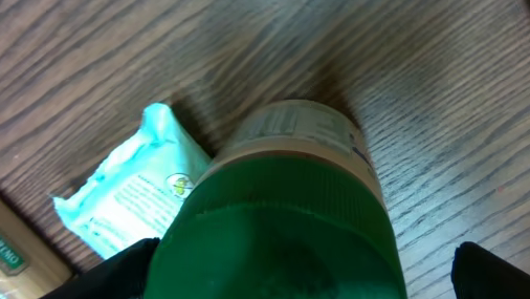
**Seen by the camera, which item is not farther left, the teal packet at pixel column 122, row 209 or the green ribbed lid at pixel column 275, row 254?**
The green ribbed lid

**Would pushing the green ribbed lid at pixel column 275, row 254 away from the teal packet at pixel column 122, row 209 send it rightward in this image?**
Yes

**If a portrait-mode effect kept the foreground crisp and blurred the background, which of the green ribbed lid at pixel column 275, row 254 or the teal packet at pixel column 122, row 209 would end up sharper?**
The green ribbed lid

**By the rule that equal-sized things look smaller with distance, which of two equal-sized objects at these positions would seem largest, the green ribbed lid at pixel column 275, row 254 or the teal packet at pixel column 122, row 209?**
The green ribbed lid

